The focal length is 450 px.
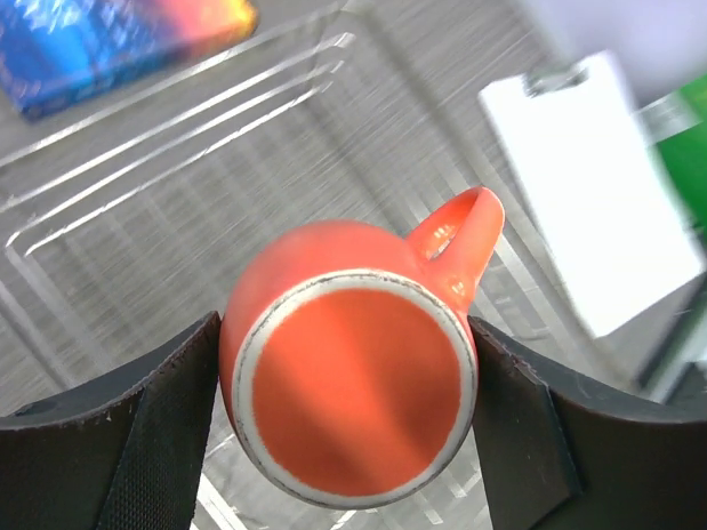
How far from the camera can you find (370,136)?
0.439 metres

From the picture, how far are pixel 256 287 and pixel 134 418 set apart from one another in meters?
0.042

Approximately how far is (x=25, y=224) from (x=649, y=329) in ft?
2.073

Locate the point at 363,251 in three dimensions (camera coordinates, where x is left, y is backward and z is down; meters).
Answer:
(-0.003, -0.110, -0.003)

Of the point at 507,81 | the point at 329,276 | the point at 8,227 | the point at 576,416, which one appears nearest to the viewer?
the point at 576,416

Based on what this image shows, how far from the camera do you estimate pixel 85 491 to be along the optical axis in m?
0.065

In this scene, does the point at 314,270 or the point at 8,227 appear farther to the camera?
the point at 8,227

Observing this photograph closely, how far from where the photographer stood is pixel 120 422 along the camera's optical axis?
74mm

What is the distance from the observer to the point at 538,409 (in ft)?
0.276

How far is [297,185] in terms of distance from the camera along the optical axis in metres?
0.406

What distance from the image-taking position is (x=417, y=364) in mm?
104

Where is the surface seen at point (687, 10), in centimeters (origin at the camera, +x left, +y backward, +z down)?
(-37.2, -49.3, -28.4)

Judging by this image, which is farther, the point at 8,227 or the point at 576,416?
the point at 8,227

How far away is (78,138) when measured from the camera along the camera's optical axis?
13.88 inches

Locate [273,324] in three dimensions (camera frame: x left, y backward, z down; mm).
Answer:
(17, -98, 13)

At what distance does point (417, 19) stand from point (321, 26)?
4.45 inches

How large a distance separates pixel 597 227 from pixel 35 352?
560mm

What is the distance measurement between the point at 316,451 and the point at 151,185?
1.057 feet

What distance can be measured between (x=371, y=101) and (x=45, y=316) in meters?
0.338

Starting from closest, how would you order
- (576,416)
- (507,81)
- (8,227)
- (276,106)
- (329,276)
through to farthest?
(576,416) → (329,276) → (8,227) → (276,106) → (507,81)

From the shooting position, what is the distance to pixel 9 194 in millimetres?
331

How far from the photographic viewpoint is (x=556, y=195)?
505 millimetres
